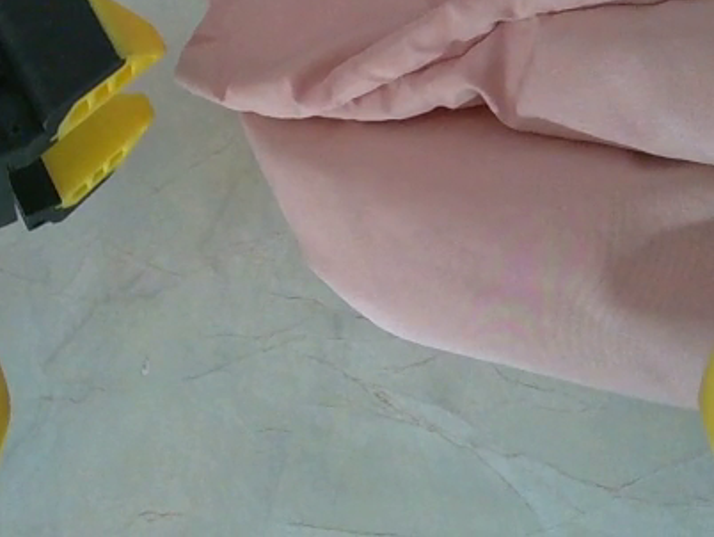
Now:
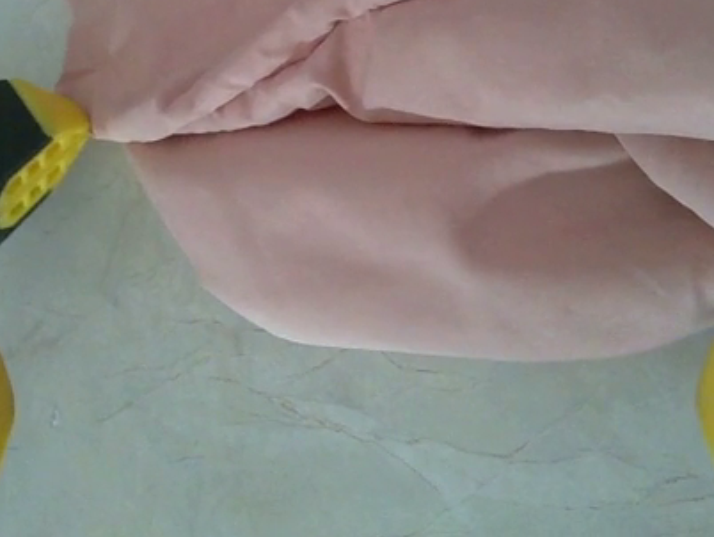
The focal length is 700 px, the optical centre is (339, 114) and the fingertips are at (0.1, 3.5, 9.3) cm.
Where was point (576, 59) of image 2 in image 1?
out of view
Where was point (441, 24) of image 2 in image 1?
[623, 40]
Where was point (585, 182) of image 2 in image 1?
out of view
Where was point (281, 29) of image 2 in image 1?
[437, 24]
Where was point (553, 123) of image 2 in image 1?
out of view
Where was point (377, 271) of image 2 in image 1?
[508, 284]
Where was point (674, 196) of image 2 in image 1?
out of view
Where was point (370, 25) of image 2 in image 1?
[535, 29]
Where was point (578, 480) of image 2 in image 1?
[691, 529]
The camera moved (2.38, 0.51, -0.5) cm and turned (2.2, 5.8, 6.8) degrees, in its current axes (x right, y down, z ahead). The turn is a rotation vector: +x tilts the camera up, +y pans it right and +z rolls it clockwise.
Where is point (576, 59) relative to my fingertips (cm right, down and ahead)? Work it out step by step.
Match in image 1: out of view, so can't triangulate
Depth ≈ 15.7 cm
Right of the camera = (x − centre x) × depth ÷ focal length = (576 − 339) × 15.7 ÷ 700 = 5.3 cm
Down from the camera = (y − centre y) × depth ÷ focal length = (59 − 114) × 15.7 ÷ 700 = -1.2 cm
From the fingertips = (right, down, depth) − fingertips = (5.3, -1.2, 15.7) − (0.1, 3.5, 9.3) = (5.2, -4.7, 6.4) cm
Between the fingers? no
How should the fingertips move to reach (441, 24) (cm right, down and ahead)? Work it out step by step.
Match in image 1: (623, 40)
Lens distortion: small
With the camera's turn undone = (623, 40) rotated by (-2.2, -5.8, -6.8) degrees = (534, 41)
Shift in x = 534 − 441 = 93 px
Pixels from centre = 534 − 339 = 195 px
Depth = (focal length × move right − pixels from centre × move ahead) ÷ shift = (700 × 2.38 − 195 × (-0.5)) ÷ 93 = (1666 − (-97.5)) ÷ 93 = 1763.5 ÷ 93 = 19.0 cm
Right of the camera = (x − centre x) × depth ÷ focal length = (441 − 339) × 19.0 ÷ 700 = 2.8 cm
Down from the camera = (y − centre y) × depth ÷ focal length = (24 − 114) × 19.0 ÷ 700 = -2.4 cm
From the fingertips = (right, down, depth) − fingertips = (2.8, -2.4, 19.0) − (0.1, 3.5, 9.3) = (2.7, -5.9, 9.7) cm
Between the fingers? no
